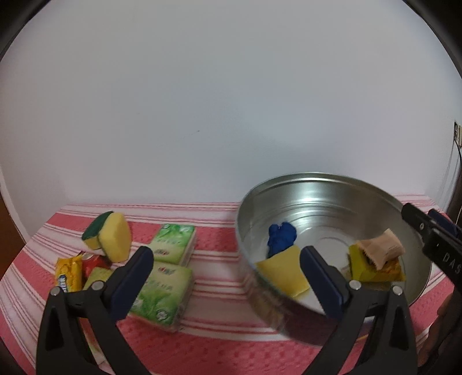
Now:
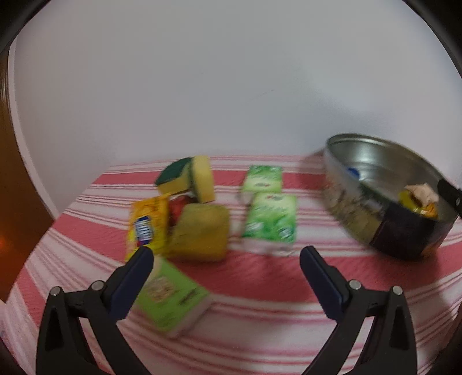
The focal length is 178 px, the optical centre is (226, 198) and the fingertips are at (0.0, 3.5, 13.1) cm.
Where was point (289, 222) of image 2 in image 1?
[169, 303]
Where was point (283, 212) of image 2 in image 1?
[167, 291]
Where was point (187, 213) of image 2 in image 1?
[92, 278]
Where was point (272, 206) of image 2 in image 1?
[160, 281]
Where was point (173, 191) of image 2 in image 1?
[93, 247]
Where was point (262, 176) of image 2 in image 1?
[166, 240]
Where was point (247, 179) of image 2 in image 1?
[153, 242]
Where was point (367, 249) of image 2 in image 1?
[276, 333]
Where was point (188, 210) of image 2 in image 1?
[94, 274]
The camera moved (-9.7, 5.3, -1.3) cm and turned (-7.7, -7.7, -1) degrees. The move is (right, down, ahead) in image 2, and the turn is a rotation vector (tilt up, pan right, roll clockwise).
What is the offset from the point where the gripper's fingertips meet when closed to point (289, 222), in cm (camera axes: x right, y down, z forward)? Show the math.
Same point in image 1: (169, 303)
Lens distortion: too large to triangulate
Estimated depth ≈ 17.0 cm
Right of the camera ≈ 6.4 cm
Down from the camera ≈ 2.4 cm
From the fingertips = (right, down, depth) - fingertips = (6.4, 2.4, 17.0) - (0.0, 3.5, 13.1) = (6.4, -1.1, 3.9) cm
Between the fingers? no
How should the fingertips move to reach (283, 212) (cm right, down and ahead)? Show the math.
Same point in image 1: (167, 291)
Lens distortion: too large to triangulate
Estimated depth ≈ 18.1 cm
Right of the camera ≈ 6.0 cm
Down from the camera ≈ 1.5 cm
From the fingertips = (right, down, depth) - fingertips = (6.0, 1.5, 18.1) - (0.0, 3.5, 13.1) = (6.0, -2.0, 5.0) cm
Between the fingers? no
